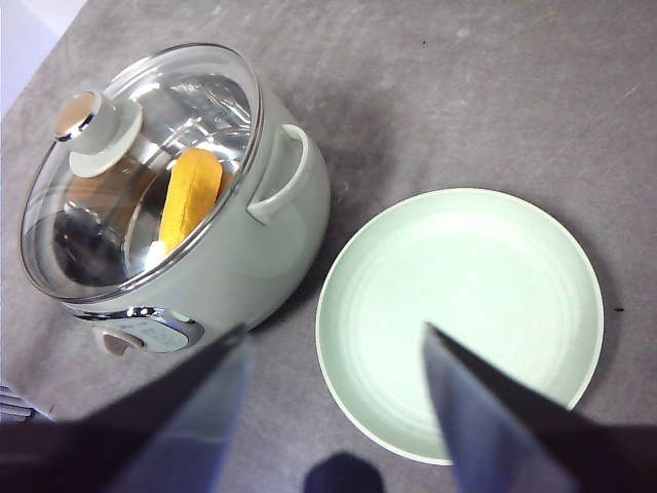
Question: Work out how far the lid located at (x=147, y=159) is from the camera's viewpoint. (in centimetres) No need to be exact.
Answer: 46 cm

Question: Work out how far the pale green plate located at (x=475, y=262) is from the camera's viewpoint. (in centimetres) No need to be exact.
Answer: 36 cm

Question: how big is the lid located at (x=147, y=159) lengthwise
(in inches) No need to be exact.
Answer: 9 in

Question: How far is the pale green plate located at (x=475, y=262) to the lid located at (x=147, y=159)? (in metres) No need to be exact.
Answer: 0.33 m

